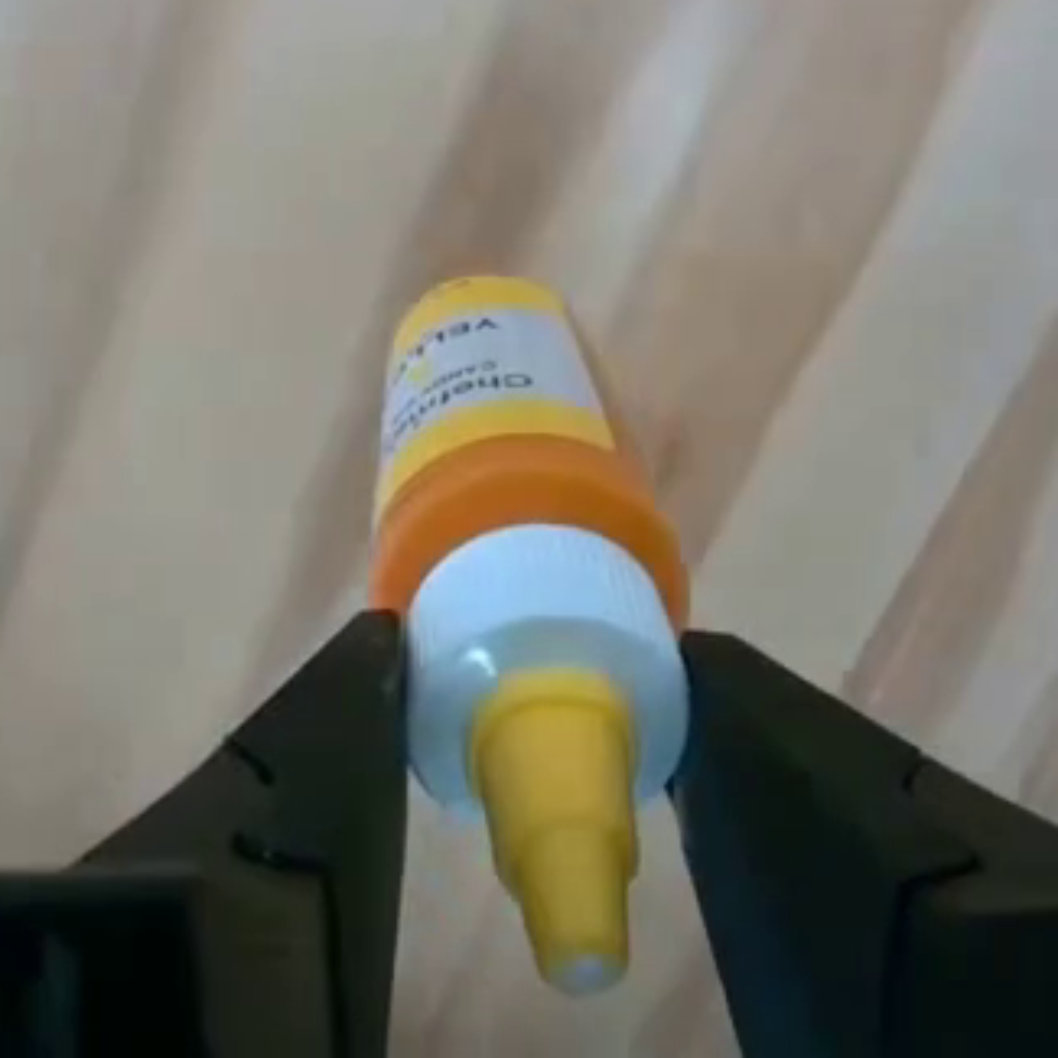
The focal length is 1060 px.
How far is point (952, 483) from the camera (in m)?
0.235
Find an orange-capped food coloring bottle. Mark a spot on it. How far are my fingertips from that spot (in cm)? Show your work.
Where the fingertips would meet: at (553, 667), depth ≈ 11.0 cm
Orange-capped food coloring bottle: at (529, 568), depth ≈ 9.5 cm
Ahead = object depth − fingertip depth = 9.5 − 11.0 = -1.5 cm
Right of the fingertips ≈ -0.3 cm
Down from the fingertips ≈ -1.1 cm
Straight-line distance = √(ahead² + right² + down²) = √((-1.5)² + (-0.3)² + (-1.1)²) = 1.9 cm
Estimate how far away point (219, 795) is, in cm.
6.7
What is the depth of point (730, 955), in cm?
8.8
